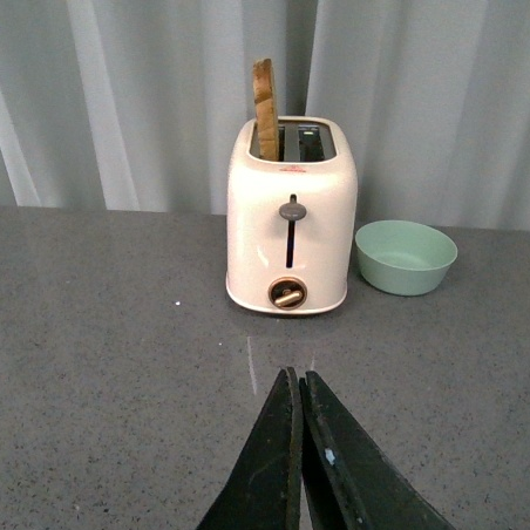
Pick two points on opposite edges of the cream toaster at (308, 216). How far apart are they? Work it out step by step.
Actual span ≈ 12.1 cm
Edges: (228, 213), (353, 218)
Span in the image = √((353 − 228)² + (218 − 213)²) = 125 px
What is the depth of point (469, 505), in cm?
33.3
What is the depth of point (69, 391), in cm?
42.3
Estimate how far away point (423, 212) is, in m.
0.683
